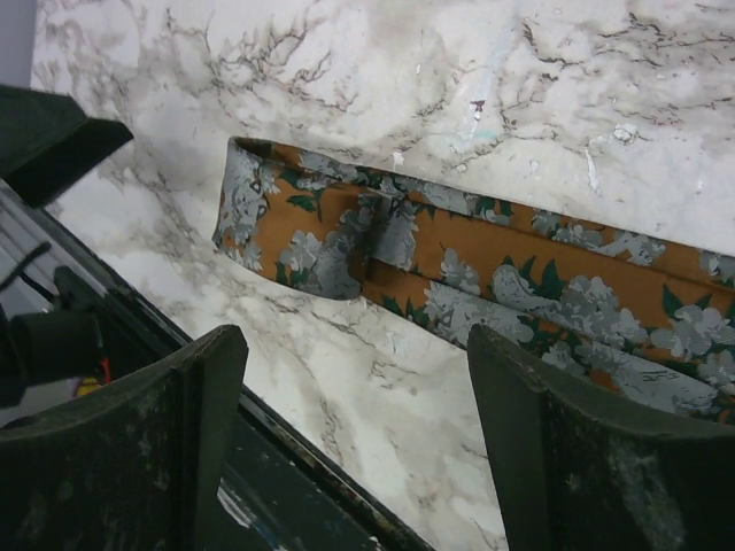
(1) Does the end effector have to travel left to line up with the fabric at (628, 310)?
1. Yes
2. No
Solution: 2
